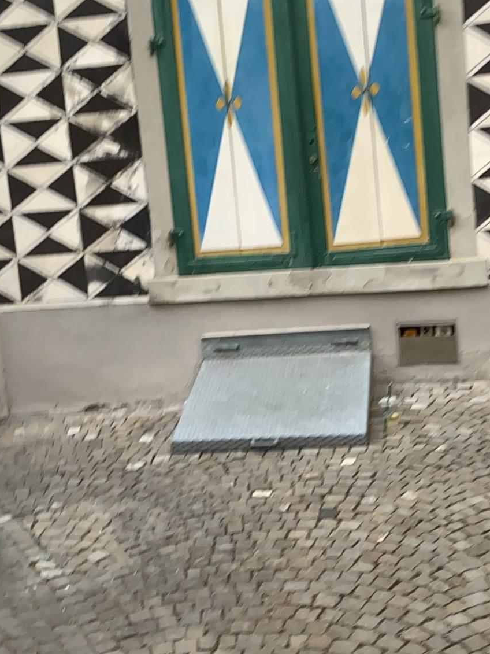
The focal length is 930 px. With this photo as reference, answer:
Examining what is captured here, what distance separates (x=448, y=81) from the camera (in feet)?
16.0

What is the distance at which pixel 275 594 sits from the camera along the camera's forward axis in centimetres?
317

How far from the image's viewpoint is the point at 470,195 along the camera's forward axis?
4936 millimetres

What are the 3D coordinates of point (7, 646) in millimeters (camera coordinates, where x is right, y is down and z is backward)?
(-757, 1012, -3011)

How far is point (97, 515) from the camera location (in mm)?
4015

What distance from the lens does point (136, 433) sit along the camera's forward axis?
198 inches

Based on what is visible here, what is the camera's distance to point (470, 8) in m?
4.85

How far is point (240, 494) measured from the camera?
13.2 ft

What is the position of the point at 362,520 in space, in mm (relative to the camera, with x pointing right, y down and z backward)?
(455, 747, -3621)

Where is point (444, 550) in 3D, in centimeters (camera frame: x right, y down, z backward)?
(70, 78, -328)

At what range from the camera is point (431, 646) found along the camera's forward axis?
8.96ft

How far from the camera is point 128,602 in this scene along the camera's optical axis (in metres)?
3.24
